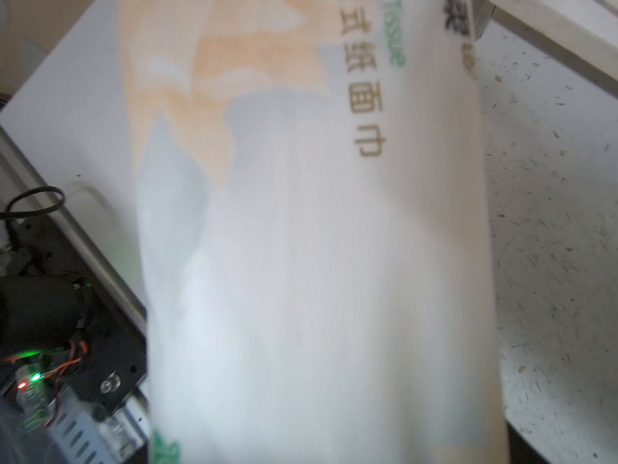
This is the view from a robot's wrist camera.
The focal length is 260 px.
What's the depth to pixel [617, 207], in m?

0.192 metres

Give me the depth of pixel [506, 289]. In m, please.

0.202 metres

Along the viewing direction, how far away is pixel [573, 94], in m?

0.207 metres

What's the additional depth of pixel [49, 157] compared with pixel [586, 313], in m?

0.118 metres

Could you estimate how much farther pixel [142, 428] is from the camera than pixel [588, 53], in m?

0.104 metres

